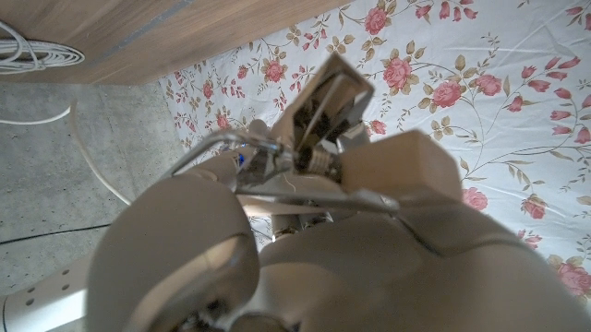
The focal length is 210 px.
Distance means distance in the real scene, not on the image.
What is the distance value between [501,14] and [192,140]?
978 mm

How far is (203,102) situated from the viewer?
0.80 meters

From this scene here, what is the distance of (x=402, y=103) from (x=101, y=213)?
103.3 cm

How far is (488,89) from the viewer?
16.01 inches

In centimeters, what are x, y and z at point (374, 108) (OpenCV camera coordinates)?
(20.9, -14.5, 51.4)

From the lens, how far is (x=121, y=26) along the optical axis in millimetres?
401

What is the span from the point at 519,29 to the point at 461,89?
0.367ft

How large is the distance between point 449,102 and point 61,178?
111.6 cm

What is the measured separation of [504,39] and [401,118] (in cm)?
20.4

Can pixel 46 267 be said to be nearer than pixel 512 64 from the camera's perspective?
No

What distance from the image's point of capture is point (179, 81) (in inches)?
32.45

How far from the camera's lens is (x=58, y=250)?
0.66 meters

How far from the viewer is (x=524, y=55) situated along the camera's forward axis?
1.223 feet

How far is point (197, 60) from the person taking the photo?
2.251ft

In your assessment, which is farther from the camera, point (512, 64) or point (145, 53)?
point (145, 53)

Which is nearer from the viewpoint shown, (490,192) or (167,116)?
(490,192)

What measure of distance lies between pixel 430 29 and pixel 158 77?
0.90 meters

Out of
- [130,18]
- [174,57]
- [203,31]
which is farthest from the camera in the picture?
[174,57]

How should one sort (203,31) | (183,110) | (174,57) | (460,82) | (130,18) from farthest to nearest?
(183,110), (174,57), (203,31), (460,82), (130,18)

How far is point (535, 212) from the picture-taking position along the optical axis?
0.42m

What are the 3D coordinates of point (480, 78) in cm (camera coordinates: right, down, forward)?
(37.7, -16.9, 40.7)

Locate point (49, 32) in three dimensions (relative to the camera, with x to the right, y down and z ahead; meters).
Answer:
(-0.446, -0.235, 0.379)

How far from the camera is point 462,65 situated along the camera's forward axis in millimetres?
416
